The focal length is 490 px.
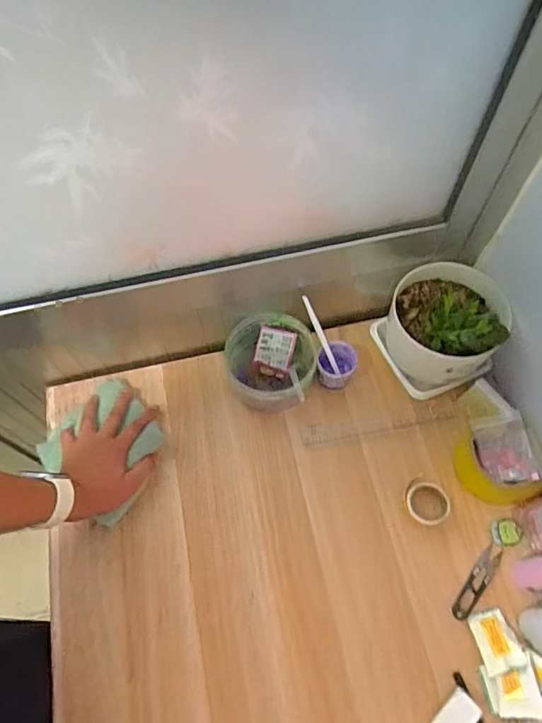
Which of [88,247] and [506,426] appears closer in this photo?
[88,247]

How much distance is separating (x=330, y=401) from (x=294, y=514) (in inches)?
6.20

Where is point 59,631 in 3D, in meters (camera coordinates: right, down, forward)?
(-0.239, 0.305, 0.554)

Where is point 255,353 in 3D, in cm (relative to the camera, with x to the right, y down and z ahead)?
(-2.1, -1.1, 67.4)

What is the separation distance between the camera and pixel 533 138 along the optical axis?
0.47 m

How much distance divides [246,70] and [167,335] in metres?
0.38

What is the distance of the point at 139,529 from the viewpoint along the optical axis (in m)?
0.58

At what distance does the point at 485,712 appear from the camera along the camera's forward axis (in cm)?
50.1

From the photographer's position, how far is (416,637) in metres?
0.54

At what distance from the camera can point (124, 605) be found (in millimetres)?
555

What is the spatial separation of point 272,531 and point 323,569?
0.242 feet

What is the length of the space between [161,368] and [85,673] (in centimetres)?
36.4

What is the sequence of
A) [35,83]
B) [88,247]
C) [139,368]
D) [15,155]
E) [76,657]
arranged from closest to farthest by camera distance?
1. [35,83]
2. [15,155]
3. [88,247]
4. [76,657]
5. [139,368]

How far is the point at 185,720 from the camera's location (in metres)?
0.51

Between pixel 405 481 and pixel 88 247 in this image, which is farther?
pixel 405 481

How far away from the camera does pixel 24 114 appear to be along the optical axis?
345mm

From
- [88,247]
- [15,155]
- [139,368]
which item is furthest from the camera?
[139,368]

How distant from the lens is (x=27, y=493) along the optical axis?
48.3 cm

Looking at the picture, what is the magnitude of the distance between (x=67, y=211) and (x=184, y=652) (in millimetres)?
470

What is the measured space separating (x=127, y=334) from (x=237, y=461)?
21.4 centimetres

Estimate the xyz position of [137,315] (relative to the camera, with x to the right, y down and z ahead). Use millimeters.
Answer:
(-159, -55, 584)

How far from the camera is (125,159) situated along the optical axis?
0.41m

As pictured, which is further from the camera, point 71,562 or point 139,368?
point 139,368
